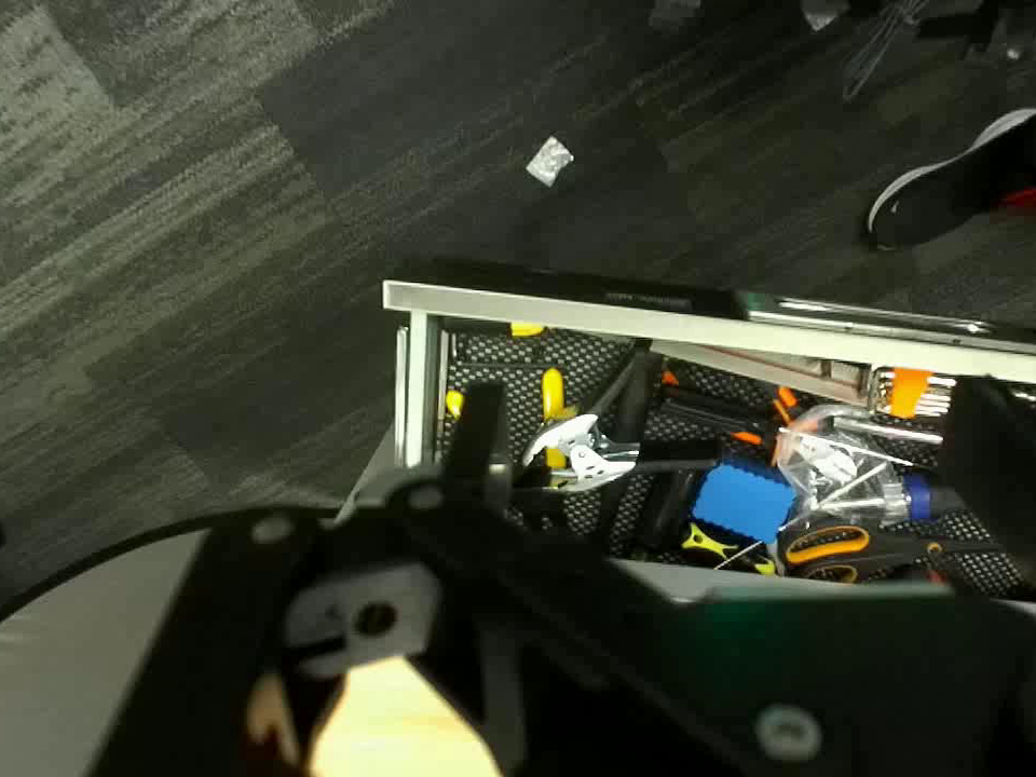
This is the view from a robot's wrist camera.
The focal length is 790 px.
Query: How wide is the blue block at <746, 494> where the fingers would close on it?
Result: around 0.063 meters
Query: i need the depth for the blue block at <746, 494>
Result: around 0.550 meters
